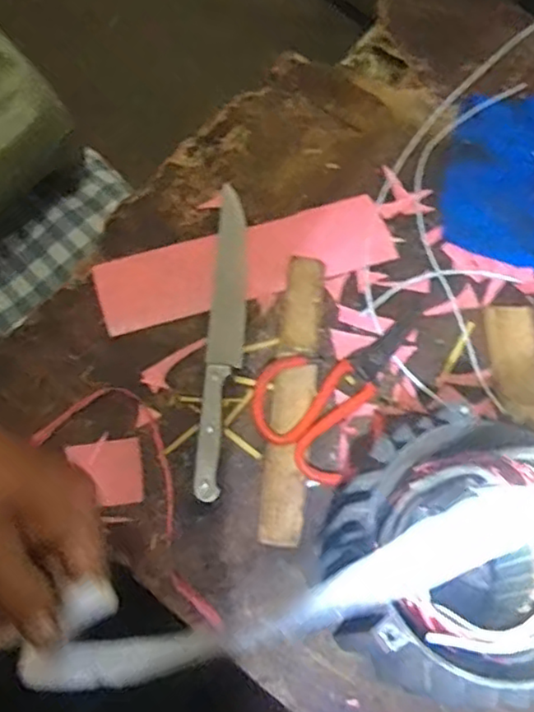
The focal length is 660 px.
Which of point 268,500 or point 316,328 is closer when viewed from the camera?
point 268,500

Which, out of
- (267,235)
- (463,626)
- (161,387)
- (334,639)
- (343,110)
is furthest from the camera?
(343,110)

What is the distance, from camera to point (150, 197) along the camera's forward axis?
0.62m

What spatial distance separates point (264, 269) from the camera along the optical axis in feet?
1.94

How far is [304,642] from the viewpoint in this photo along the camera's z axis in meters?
0.48

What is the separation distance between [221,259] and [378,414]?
19.7 centimetres

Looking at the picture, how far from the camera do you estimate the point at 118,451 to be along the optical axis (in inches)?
20.75

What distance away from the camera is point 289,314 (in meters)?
0.58

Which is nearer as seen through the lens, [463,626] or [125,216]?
[463,626]

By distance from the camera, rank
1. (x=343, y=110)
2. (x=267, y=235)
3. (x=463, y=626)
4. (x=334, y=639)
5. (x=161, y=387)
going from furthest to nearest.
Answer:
(x=343, y=110) > (x=267, y=235) > (x=161, y=387) > (x=334, y=639) > (x=463, y=626)

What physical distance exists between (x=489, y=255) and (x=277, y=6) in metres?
1.43

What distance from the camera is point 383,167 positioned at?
0.64 m

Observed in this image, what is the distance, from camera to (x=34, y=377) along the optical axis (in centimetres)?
54.1

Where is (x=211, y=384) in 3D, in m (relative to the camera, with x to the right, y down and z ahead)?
(-0.046, 0.024, 0.539)

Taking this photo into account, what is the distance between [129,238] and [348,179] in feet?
0.72

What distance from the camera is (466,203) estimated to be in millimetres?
632

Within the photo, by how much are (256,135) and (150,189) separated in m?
0.12

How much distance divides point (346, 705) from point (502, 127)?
0.55m

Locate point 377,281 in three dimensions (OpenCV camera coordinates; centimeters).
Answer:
(10.0, -6.7, 59.7)

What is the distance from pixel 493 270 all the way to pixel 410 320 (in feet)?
0.32

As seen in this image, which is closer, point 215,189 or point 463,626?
point 463,626

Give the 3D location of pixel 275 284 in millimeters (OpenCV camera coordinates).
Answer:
(7, -64, 589)

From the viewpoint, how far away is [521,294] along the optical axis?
1.967 feet
